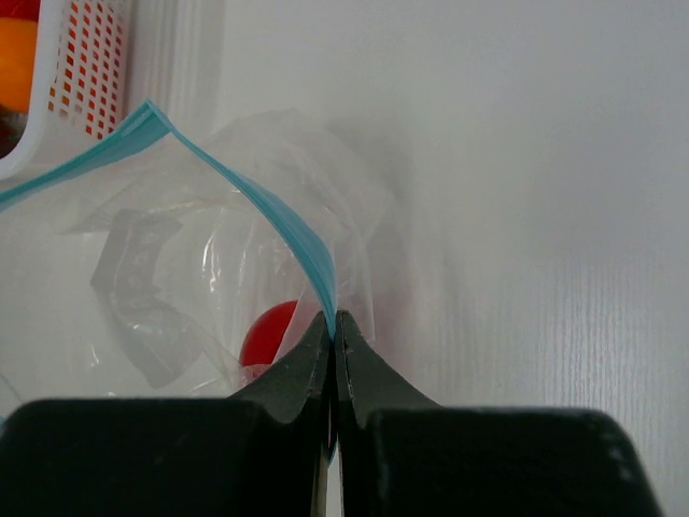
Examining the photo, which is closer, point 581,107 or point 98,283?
point 581,107

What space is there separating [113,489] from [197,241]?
33.5 centimetres

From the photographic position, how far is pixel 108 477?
0.098ft

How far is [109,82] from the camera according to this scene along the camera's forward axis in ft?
1.162

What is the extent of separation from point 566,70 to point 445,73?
7.8 cm

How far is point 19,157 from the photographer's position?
10.76 inches

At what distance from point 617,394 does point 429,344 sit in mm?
113

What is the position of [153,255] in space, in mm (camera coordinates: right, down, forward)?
(-162, -5, 356)

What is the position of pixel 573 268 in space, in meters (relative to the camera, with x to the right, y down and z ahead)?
(0.142, 0.004, 0.259)

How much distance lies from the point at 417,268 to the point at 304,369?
0.206m

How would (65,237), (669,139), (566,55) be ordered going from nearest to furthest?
(669,139)
(566,55)
(65,237)

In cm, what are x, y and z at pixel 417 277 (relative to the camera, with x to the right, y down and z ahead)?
(5.0, 1.0, 28.8)

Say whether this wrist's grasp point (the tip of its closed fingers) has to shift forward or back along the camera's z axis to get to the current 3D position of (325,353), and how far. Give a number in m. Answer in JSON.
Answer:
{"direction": "back", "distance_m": 0.045}

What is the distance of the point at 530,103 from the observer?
0.277 metres

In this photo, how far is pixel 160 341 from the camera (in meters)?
0.335

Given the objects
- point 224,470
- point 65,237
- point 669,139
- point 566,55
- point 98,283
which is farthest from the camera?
point 65,237

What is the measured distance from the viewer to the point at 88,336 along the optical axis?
0.366m

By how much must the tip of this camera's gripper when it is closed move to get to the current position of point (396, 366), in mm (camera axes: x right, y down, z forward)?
(39, 51, 138)

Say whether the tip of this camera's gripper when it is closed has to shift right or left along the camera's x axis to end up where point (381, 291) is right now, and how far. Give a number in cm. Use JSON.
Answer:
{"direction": "right", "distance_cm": 3.0}

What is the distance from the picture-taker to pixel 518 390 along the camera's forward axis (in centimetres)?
26.2

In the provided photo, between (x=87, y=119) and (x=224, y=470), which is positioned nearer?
(x=224, y=470)

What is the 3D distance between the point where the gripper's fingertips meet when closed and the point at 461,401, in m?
0.162

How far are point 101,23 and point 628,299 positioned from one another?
0.440 meters

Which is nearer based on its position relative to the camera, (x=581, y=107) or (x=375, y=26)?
(x=581, y=107)

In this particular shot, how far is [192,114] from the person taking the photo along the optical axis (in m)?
0.361

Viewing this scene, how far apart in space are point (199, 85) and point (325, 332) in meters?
0.320

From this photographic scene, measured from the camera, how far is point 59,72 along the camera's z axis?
0.966ft
